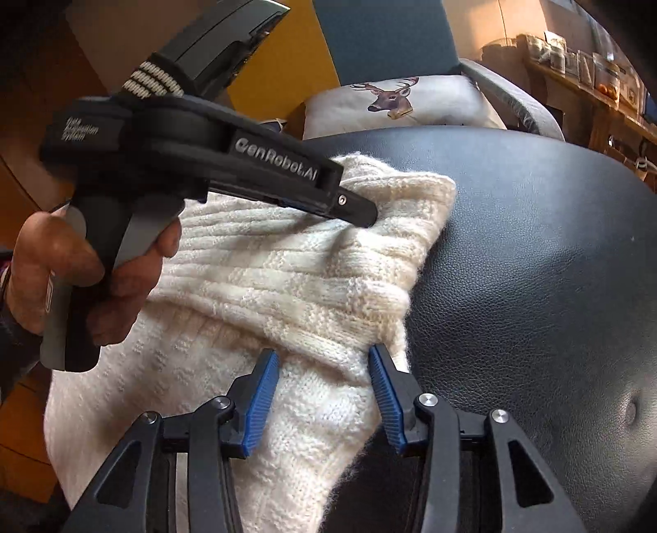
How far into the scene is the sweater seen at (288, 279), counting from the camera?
15.0 centimeters
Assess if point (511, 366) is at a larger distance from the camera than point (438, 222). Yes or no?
no
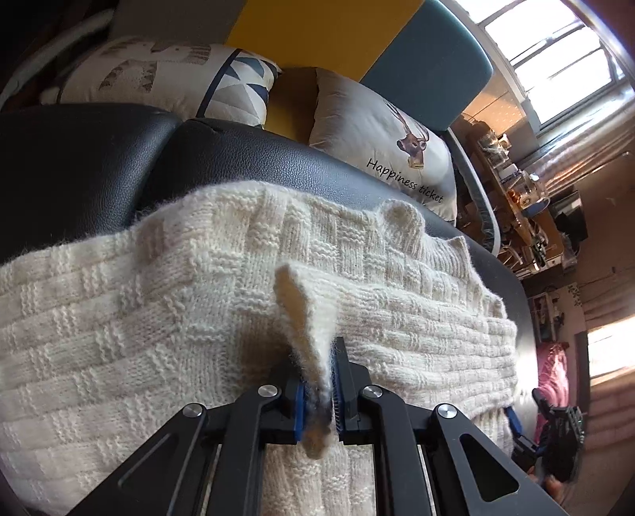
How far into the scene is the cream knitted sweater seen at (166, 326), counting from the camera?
9.2 centimeters
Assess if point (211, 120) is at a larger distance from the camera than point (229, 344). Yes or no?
yes
